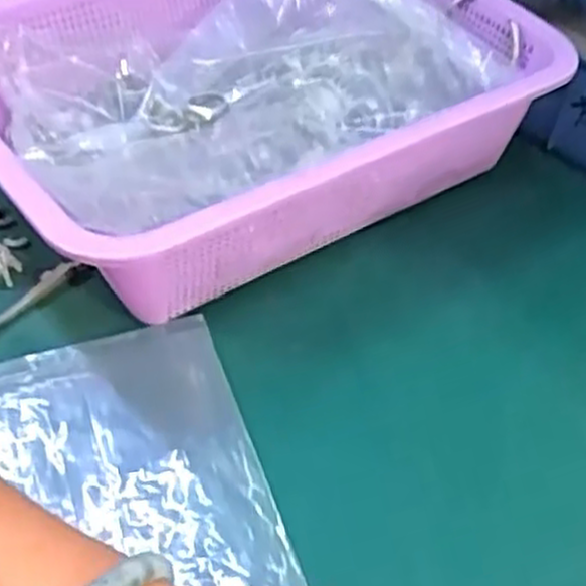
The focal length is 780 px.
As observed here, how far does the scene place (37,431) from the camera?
35.8 centimetres

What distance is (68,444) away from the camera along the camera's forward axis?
0.353m

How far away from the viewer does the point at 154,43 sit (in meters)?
0.493

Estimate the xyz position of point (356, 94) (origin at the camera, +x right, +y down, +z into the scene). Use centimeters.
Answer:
(3.7, -11.0, 45.2)

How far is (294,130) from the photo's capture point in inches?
17.03

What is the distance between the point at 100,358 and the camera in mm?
384

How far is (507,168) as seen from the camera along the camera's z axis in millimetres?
492

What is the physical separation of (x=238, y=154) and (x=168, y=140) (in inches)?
2.23

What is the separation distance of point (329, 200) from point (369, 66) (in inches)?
4.68

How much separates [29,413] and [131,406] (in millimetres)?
45

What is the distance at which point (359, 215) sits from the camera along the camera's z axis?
0.429 metres

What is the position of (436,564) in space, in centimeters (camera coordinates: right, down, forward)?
(6.0, 11.4, 31.5)

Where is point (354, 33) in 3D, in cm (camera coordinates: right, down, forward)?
(3.6, -14.4, 45.8)

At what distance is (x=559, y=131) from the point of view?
19.38 inches

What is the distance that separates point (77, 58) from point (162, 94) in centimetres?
4.8

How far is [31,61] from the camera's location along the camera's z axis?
1.511 ft

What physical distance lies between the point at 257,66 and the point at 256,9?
0.052m
